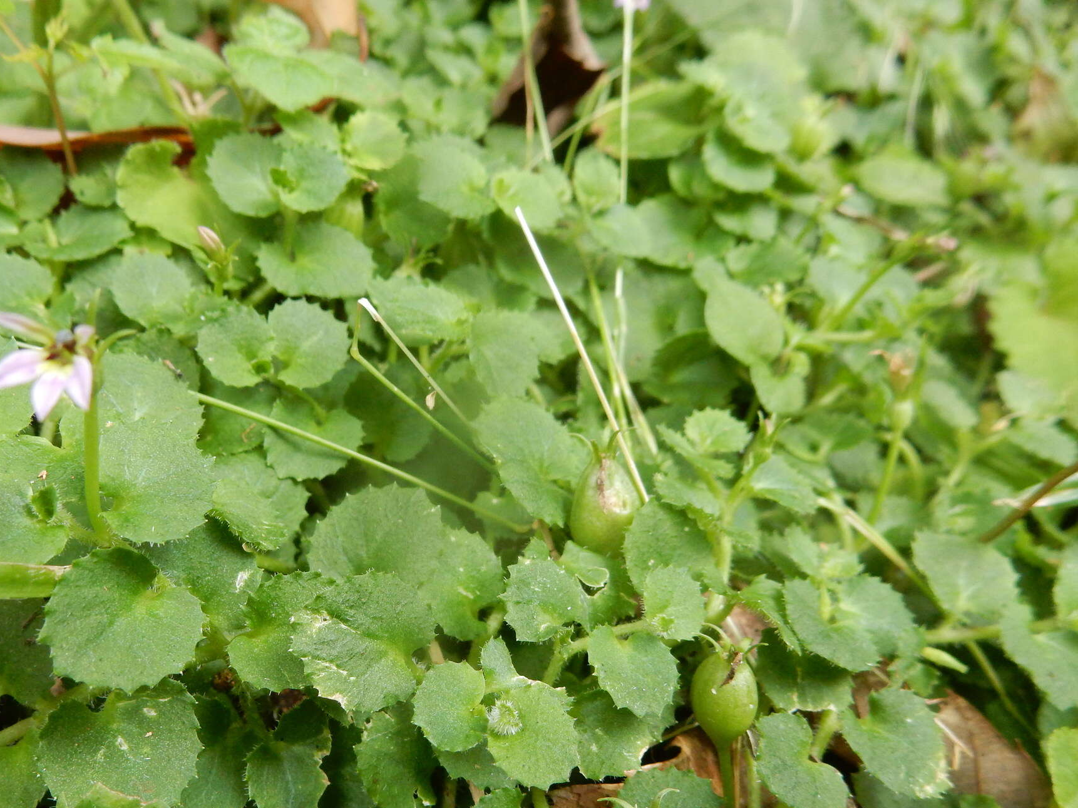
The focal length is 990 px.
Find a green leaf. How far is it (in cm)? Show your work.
Pixel: (410, 552)
Edges: (328, 512), (497, 594)
Size in the image = sqrt((497 - 328)^2 + (594 - 512)^2) = 188 px
Real size: about 1.5 cm
Depth = focal length * real size / size in the image = 990 * 1.5 / 188 = 7.9 cm
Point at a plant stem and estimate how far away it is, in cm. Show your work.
Pixel: (363, 460)
Edges: (193, 391), (529, 529)
Size in the image = sqrt((529 - 193)^2 + (529 - 391)^2) = 363 px
Real size: about 3.0 cm
Depth = focal length * real size / size in the image = 990 * 3.0 / 363 = 8.2 cm
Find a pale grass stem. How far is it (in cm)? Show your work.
Pixel: (583, 357)
Edges: (517, 208), (645, 502)
Size in the image = sqrt((645 - 517)^2 + (502 - 208)^2) = 321 px
Real size: about 2.9 cm
Depth = focal length * real size / size in the image = 990 * 2.9 / 321 = 8.9 cm
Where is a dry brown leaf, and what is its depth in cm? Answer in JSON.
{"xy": [991, 763], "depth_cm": 8.6}
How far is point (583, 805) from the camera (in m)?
0.078
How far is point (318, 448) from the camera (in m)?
0.085
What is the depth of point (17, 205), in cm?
9.7
